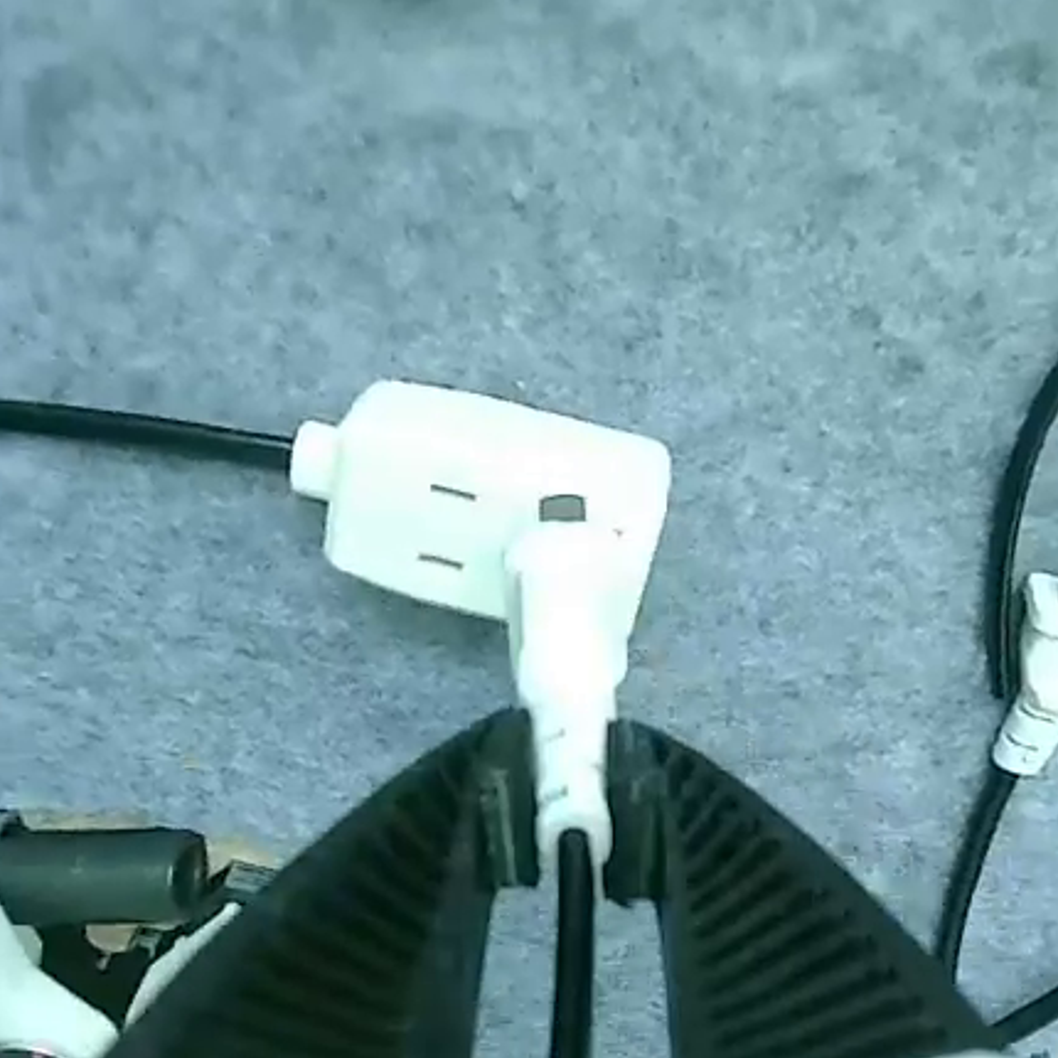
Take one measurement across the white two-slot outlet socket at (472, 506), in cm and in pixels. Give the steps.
True size ≈ 3.3 cm
Edge pixels: (448, 605), (499, 402)
Size in the image = √((499 - 448)² + (605 - 402)²) = 209 px
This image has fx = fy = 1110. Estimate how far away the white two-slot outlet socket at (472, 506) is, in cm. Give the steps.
Depth = focal length × true size / size in the image = 1110 × 3.3 / 209 = 17.5 cm
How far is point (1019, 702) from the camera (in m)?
0.200
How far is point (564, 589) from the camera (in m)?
0.141
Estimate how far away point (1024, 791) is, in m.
0.216
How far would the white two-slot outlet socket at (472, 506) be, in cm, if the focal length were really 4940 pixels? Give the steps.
Depth = focal length × true size / size in the image = 4940 × 3.3 / 209 = 78.0 cm
